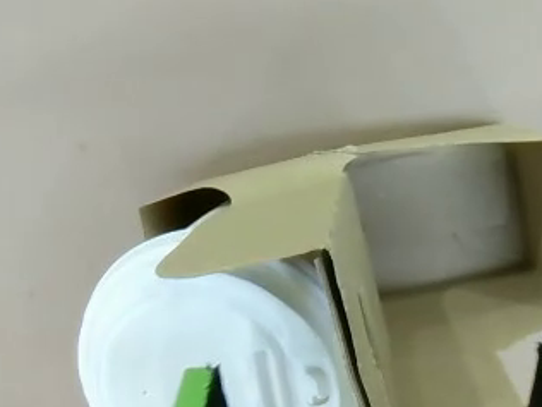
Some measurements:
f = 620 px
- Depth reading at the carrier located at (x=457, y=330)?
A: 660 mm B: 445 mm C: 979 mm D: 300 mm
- D
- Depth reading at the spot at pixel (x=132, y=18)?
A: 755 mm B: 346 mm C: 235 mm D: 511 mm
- B
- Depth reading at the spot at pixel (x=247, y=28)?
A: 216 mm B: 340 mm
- B
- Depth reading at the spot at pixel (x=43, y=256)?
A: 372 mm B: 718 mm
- A
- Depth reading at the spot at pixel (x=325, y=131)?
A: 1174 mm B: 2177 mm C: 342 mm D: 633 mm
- C
